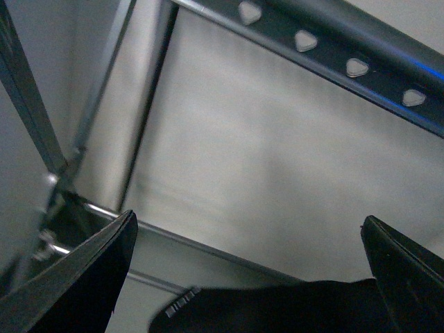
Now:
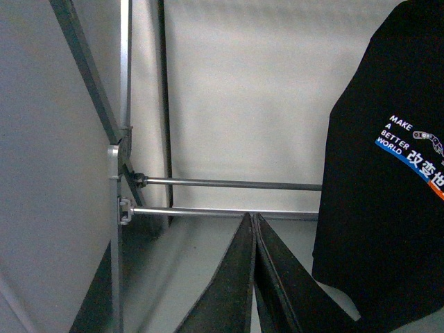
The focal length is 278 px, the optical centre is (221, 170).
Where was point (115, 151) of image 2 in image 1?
[51, 179]
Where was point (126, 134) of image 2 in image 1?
[75, 157]
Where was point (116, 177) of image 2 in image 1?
[44, 210]
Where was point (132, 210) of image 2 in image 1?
[51, 247]
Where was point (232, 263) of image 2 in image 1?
on the gripper
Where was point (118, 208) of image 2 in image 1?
[36, 240]
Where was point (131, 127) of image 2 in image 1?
[86, 146]
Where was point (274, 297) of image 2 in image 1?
on the gripper
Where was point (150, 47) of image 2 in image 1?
[144, 56]
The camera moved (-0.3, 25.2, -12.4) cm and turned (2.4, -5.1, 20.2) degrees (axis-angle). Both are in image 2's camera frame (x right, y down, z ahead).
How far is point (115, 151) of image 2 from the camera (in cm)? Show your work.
In image 1: (51, 179)
Lens distortion: small
Without the rotation = (51, 179) rotated by (-2.4, 5.1, -20.2) degrees = (97, 241)
Parallax in y = 241 − 151 = 90 px
Pixels from centre = 241 − 170 = 71 px
Depth = (focal length × move down − pixels from centre × move ahead) ÷ parallax = (278 × 25.2 − 71 × (-12.4)) ÷ 90 = (7005.6 − (-880.4)) ÷ 90 = 7886 ÷ 90 = 87.6 cm
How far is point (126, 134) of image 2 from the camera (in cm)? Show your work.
In image 1: (75, 157)
Lens distortion: small
Without the rotation = (75, 157) rotated by (-2.4, 5.1, -20.2) degrees = (111, 214)
Parallax in y = 214 − 134 = 80 px
Pixels from centre = 214 − 170 = 44 px
Depth = (focal length × move down − pixels from centre × move ahead) ÷ parallax = (278 × 25.2 − 44 × (-12.4)) ÷ 80 = (7005.6 − (-545.6)) ÷ 80 = 7551.2 ÷ 80 = 94.4 cm
